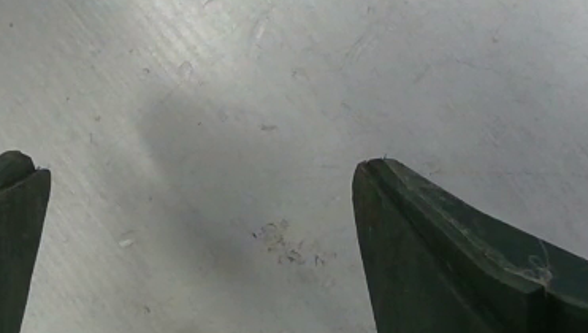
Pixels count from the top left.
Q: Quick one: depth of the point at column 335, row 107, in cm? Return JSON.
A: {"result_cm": 17.2}
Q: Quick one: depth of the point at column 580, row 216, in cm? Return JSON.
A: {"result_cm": 17.0}
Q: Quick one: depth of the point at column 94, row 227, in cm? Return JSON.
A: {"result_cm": 19.2}
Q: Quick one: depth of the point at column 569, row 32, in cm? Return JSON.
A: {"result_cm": 15.9}
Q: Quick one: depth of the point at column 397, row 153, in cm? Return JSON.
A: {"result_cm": 17.3}
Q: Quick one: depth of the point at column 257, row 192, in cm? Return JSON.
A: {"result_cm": 18.1}
